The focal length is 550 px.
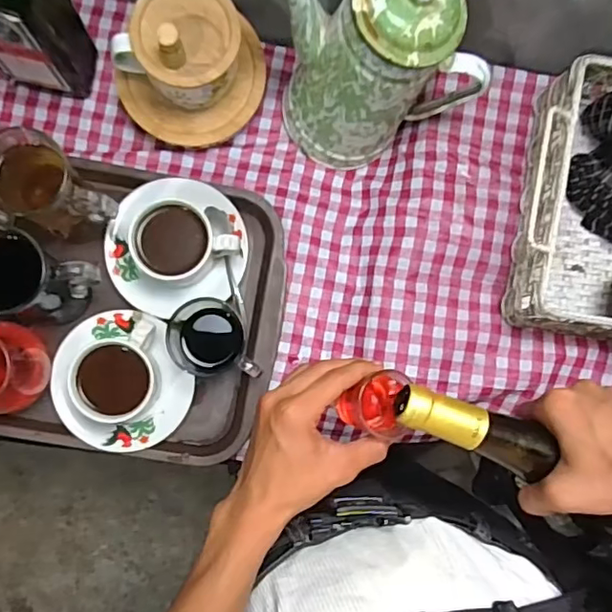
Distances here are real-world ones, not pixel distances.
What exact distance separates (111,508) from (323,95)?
1.06m

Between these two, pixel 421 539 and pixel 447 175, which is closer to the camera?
pixel 421 539

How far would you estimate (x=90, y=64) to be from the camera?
61.9 cm

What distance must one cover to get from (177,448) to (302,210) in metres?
0.29

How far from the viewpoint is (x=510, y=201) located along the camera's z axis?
60.6 centimetres

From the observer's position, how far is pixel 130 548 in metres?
1.22

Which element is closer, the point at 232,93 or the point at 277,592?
the point at 277,592

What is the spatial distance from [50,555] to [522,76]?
128.3 centimetres

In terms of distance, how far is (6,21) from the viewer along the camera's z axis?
0.48 m

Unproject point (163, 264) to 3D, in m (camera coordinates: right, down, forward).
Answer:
(-0.142, -0.039, 0.548)

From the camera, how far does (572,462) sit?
13.67 inches

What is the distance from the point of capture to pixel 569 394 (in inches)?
14.40

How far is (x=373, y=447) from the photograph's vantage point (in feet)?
1.25

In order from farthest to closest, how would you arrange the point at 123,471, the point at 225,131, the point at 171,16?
the point at 123,471 > the point at 225,131 > the point at 171,16

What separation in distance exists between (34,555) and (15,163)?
1035 mm

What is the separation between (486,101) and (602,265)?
215mm

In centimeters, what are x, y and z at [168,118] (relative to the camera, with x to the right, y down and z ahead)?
(-14.4, -19.3, 59.0)

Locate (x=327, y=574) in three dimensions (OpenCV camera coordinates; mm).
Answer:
(16, 202, 398)

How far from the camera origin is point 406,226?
0.60 metres

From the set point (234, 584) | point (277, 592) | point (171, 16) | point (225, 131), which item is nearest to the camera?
point (234, 584)

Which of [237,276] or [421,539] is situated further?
[237,276]

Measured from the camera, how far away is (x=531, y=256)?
1.838 feet

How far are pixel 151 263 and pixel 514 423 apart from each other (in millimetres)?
359
